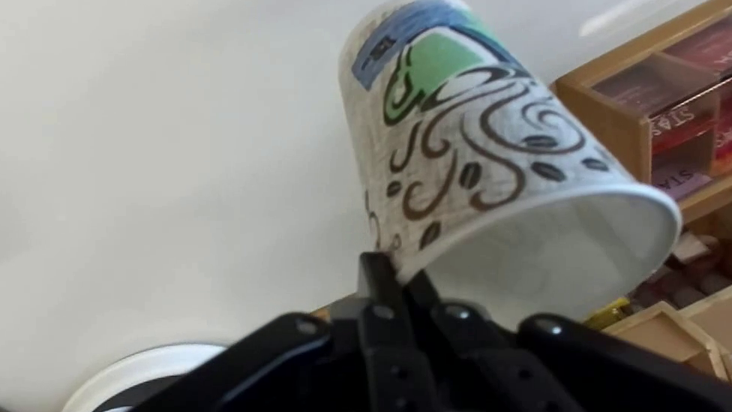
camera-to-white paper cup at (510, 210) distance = 12.6 cm
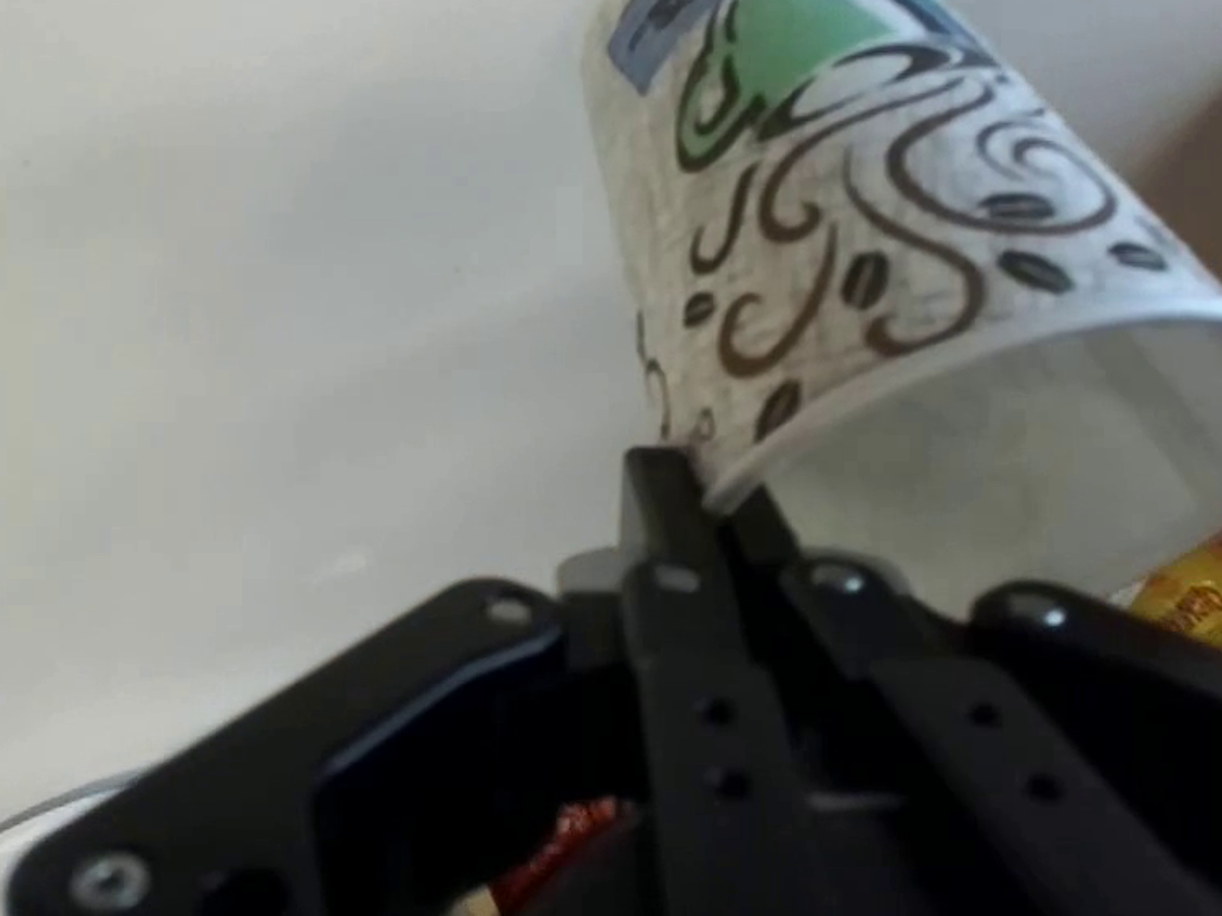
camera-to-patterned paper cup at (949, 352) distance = 12.7 cm
